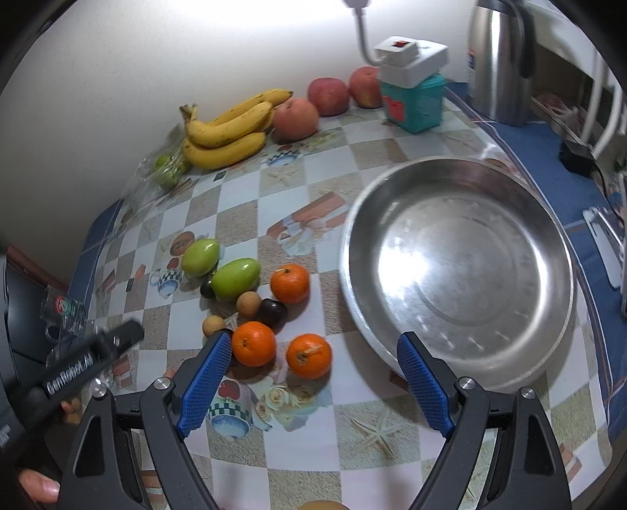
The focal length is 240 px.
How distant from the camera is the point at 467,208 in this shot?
0.21 m

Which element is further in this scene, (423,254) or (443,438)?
(423,254)

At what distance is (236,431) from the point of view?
0.18 m

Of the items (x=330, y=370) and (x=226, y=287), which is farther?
(x=226, y=287)

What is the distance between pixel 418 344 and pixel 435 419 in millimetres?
37

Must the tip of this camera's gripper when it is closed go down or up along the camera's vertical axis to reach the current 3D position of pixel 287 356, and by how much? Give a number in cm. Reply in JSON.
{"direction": "down", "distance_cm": 3.2}

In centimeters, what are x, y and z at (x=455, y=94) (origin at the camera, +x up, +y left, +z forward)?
(34.1, -28.0, 31.2)

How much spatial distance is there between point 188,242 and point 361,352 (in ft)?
0.91

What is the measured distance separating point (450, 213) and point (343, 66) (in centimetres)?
36.1

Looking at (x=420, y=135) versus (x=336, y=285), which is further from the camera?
(x=420, y=135)

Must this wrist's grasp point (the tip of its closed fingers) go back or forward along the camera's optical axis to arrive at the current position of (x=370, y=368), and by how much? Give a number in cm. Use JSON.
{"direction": "forward", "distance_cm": 5.3}

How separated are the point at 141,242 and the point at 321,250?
34.6cm

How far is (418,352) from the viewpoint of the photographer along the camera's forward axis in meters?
0.09

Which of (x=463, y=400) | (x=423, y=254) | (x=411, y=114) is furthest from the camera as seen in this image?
(x=411, y=114)

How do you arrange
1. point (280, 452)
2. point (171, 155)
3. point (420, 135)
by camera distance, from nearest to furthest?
point (280, 452)
point (420, 135)
point (171, 155)

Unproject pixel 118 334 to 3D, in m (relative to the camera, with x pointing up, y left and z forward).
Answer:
(-0.043, 0.129, 0.117)

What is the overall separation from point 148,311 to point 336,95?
443 mm

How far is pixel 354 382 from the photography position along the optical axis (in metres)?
0.18

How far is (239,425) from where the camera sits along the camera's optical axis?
18.6 centimetres

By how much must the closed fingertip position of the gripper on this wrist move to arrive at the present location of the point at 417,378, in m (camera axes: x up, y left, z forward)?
(-0.008, -0.042, -0.045)

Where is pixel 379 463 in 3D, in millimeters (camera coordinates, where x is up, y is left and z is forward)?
(-155, -54, 142)

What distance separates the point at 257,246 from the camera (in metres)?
0.27

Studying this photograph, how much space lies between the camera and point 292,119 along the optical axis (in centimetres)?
30.5

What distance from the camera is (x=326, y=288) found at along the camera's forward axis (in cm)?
22.5

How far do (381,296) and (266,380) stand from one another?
127 mm

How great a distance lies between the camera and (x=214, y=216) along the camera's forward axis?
1.034ft

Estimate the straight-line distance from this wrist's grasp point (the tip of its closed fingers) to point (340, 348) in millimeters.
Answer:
78
